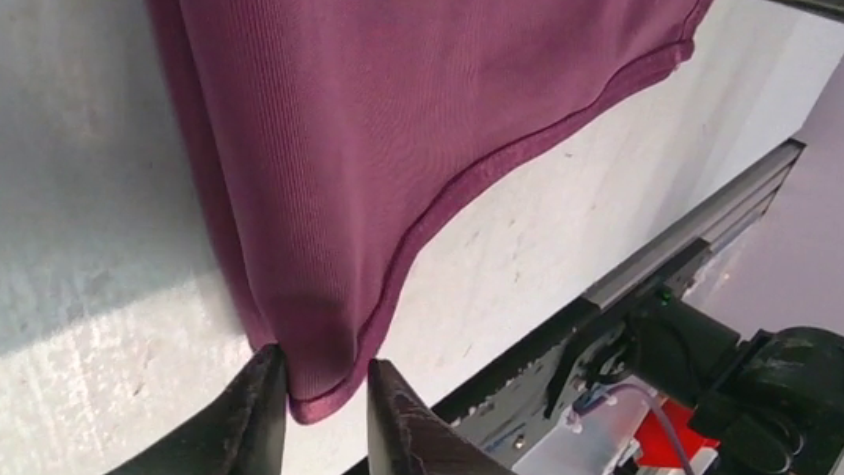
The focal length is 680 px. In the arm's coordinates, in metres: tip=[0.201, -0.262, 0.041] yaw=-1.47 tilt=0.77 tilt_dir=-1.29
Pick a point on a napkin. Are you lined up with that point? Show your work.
Napkin: pixel (417, 84)
Where the gripper would land if lowered vertically: (273, 329)
Gap right in the picture ≈ 0.060 m
Gap up in the picture ≈ 0.036 m
Picture right, in the arm's axes = (cos(yaw), sin(yaw)) = (cos(-1.47), sin(-1.47)) = (0.101, -0.995)
Picture up, in the arm's axes = (-sin(yaw), cos(yaw)) = (0.995, 0.101)
Move = gap right × picture right + gap up × picture up = 0.060 × (0.101, -0.995) + 0.036 × (0.995, 0.101) = (0.042, -0.056) m
New position = tip + move = (0.201, -0.262) + (0.042, -0.056) = (0.243, -0.318) m
Length of the move = √(0.042² + (-0.056)²) = 0.070 m
Lined up (within 0.02 m)? 0.070 ≥ 0.02, so no
